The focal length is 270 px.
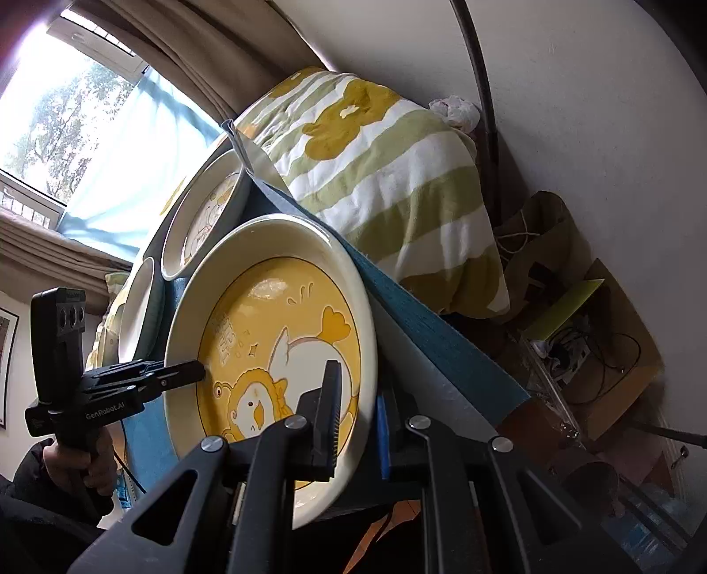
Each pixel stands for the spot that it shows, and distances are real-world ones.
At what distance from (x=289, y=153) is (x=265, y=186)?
51.6 cm

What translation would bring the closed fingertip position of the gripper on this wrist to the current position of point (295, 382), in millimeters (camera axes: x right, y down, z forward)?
(-34, 10, 18)

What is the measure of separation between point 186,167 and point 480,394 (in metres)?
1.686

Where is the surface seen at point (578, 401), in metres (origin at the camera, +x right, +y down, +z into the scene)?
(0.650, 0.290, 0.546)

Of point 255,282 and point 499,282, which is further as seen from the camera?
point 499,282

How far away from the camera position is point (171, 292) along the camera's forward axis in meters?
0.313

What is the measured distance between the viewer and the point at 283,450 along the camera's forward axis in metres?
0.066

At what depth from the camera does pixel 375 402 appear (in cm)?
9.5

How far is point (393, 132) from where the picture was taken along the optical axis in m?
0.422

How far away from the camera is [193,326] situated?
0.200 m

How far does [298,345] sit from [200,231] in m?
0.249

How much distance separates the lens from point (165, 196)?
4.041ft

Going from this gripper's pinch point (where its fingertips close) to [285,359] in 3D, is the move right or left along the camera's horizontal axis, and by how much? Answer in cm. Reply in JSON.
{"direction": "left", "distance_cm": 4.2}

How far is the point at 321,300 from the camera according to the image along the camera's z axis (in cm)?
15.4

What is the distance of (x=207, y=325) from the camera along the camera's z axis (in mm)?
205

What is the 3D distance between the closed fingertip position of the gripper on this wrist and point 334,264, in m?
0.055

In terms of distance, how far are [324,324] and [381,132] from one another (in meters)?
0.444

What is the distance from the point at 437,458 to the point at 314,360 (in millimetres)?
94

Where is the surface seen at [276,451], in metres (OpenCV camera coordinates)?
(-0.022, 0.042, 0.065)

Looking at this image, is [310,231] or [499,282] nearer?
[310,231]

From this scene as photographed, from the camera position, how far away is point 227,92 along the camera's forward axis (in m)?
0.880

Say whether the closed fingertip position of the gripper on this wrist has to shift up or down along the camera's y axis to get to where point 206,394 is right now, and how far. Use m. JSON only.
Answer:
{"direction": "down", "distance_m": 0.039}

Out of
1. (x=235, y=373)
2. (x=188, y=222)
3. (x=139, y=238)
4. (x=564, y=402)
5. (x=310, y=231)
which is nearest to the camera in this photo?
(x=310, y=231)

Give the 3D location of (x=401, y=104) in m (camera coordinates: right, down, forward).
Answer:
(0.092, -0.387, 0.427)

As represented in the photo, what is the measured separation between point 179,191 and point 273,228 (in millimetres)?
1152

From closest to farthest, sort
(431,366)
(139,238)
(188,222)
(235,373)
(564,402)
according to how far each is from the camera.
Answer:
(431,366) → (235,373) → (188,222) → (564,402) → (139,238)

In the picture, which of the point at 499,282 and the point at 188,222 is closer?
the point at 188,222
